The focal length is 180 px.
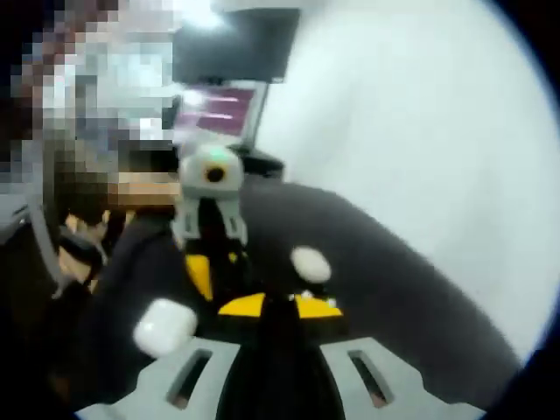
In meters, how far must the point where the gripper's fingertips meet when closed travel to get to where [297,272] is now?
0.13

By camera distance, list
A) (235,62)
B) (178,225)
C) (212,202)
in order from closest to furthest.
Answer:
(178,225) < (212,202) < (235,62)

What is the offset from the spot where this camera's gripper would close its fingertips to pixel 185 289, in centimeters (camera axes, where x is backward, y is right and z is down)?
(-4.4, -11.6, 3.1)

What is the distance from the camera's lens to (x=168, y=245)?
0.23 m

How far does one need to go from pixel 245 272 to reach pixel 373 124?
29.11 inches

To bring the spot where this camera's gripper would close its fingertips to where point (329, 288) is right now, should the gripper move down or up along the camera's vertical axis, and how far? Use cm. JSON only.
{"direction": "down", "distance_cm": 5.4}

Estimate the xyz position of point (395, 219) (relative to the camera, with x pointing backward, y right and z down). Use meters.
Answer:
(-0.555, 0.395, 0.029)

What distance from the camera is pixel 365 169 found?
696mm

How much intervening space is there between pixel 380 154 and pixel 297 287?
618mm

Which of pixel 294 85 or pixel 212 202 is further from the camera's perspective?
pixel 294 85

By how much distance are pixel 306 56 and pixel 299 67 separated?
0.412 ft

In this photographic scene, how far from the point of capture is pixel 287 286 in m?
0.22

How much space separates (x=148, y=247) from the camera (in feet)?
0.68

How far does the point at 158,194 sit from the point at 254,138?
207.6 cm

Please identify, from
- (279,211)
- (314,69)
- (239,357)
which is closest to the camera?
(239,357)

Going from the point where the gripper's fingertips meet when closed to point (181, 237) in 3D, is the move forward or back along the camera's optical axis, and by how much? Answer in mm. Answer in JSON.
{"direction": "forward", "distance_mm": 54}

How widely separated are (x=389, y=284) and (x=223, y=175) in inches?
12.65

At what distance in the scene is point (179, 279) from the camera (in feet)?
0.59

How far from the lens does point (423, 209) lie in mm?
447

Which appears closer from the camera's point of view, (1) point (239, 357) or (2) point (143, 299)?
(1) point (239, 357)

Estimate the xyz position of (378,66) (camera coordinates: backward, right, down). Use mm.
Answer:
(-535, 421, -624)

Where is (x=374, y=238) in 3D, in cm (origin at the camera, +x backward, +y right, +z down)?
(-45.7, 25.7, 7.6)

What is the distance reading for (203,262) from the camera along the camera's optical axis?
173mm

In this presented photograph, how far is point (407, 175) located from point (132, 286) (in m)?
0.72

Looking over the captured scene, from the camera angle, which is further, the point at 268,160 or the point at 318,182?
the point at 268,160

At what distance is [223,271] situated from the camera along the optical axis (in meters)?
0.18

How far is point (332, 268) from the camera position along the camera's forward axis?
0.938 ft
